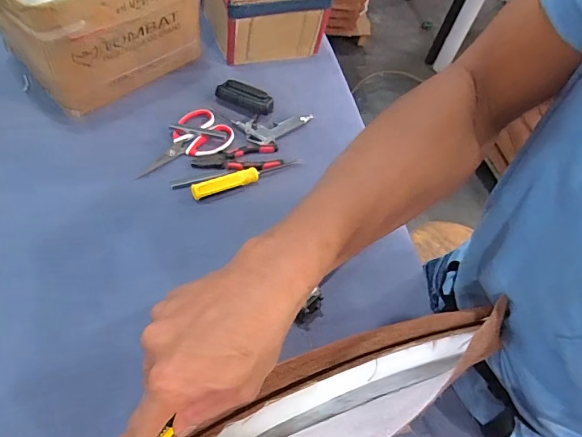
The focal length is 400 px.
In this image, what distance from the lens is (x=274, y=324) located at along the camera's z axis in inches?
8.87

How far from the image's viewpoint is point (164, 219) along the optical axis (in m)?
0.62

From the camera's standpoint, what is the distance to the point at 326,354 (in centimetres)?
34.3

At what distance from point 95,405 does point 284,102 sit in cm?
61.5

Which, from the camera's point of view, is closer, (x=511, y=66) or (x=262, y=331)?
(x=262, y=331)

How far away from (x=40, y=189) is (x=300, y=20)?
575mm

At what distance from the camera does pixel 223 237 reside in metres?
0.62

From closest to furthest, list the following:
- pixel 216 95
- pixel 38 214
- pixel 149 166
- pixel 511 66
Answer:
1. pixel 511 66
2. pixel 38 214
3. pixel 149 166
4. pixel 216 95

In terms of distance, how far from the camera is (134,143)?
721 mm

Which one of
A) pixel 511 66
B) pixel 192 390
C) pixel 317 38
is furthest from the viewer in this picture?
pixel 317 38

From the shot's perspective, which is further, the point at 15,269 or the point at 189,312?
the point at 15,269

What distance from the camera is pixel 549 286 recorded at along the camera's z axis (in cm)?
28.1

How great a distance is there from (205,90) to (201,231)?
332 millimetres

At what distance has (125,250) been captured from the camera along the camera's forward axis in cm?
58.0

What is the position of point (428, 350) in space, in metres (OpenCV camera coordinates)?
(0.118, 0.116, 0.355)

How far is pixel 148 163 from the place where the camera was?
0.70m

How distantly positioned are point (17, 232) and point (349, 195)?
55.1 centimetres

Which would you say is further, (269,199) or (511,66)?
(269,199)

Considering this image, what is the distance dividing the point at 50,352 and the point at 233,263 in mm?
385

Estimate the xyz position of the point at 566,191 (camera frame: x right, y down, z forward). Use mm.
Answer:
(163, -14, 264)

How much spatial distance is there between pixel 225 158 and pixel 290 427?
0.49 m

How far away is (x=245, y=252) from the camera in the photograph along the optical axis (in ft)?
0.82

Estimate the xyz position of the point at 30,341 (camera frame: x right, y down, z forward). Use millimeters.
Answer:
(-343, 160, 482)
